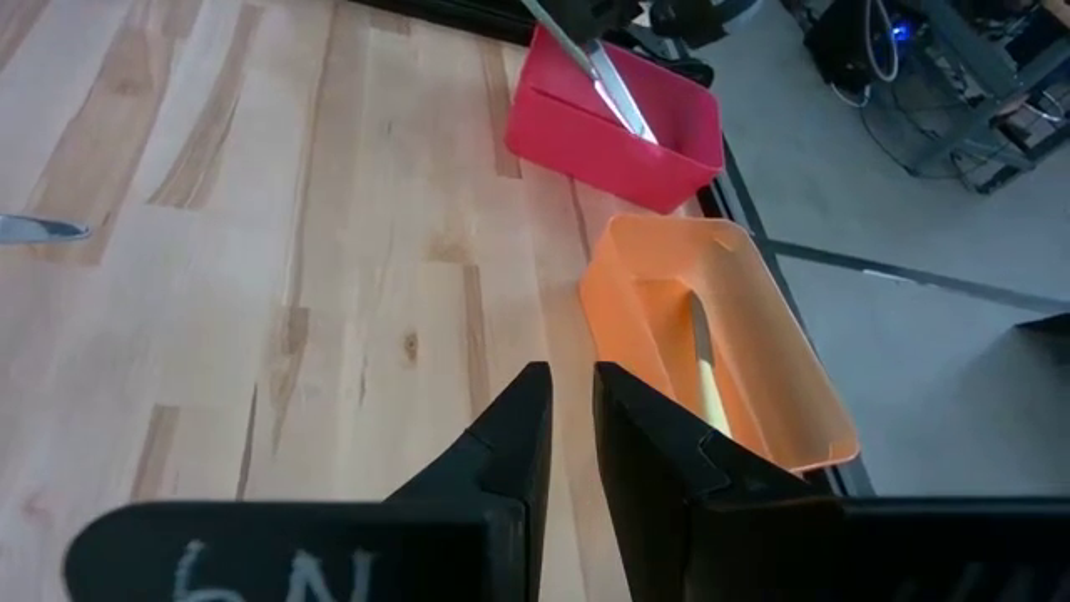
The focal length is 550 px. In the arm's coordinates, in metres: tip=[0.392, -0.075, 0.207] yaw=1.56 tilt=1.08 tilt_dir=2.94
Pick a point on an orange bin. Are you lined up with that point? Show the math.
Orange bin: at (666, 258)
Where the gripper would land, going straight down: (412, 599)
Gap right in the image ≈ 0.158 m
Gap up in the image ≈ 0.243 m
Image right, in the arm's axes = (cos(yaw), sin(yaw)) = (cos(1.56), sin(1.56)) = (0.011, 1.000)
Image up, in the arm's axes = (-sin(yaw), cos(yaw)) = (-1.000, 0.011)
Move = gap right × image right + gap up × image up = 0.158 × (0.011, 1.000) + 0.243 × (-1.000, 0.011) = (-0.241, 0.161) m
Target = tip + move = (0.392, -0.075) + (-0.241, 0.161) = (0.151, 0.086) m
Distance to move = √((-0.241)² + 0.161²) = 0.290 m
Lined up (within 0.02 m)? 0.290 ≥ 0.02, so no
